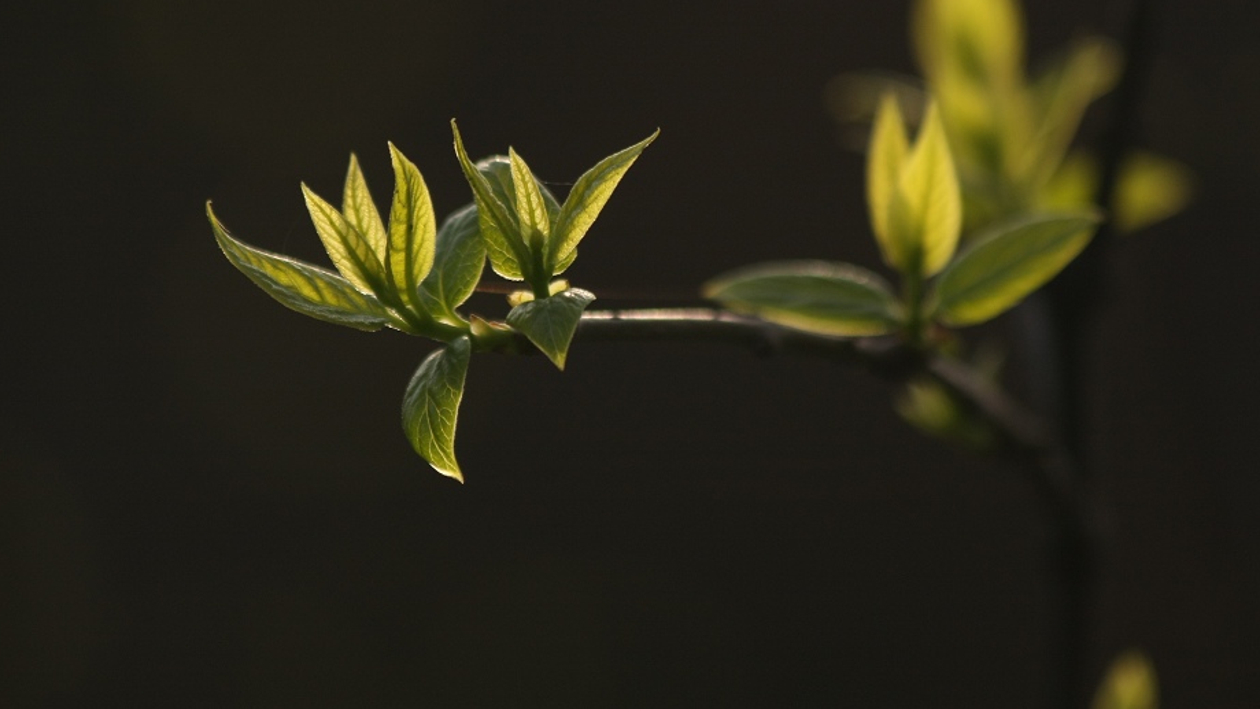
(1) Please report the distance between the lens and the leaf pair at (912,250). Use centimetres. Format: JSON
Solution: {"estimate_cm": 19.9}
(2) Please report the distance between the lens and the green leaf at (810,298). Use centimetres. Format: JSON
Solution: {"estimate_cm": 19.3}
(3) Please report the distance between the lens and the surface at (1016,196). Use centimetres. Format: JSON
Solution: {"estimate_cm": 26.3}
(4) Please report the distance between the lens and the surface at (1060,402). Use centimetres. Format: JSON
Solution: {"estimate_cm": 24.0}
